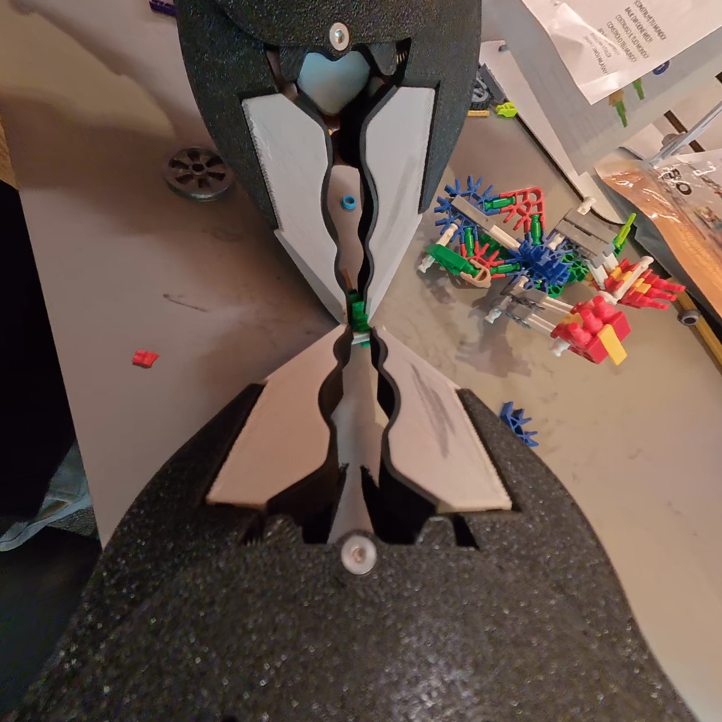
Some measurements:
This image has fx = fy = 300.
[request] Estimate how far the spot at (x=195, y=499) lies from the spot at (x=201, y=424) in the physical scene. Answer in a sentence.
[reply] The distance from the spot at (x=201, y=424) to the spot at (x=195, y=499) is 8.7 centimeters.
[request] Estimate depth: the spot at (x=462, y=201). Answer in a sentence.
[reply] The spot at (x=462, y=201) sits 18.0 centimeters from the camera.
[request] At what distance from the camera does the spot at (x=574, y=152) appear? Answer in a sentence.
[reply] In this image, the depth of the spot at (x=574, y=152) is roughly 22.1 centimeters.
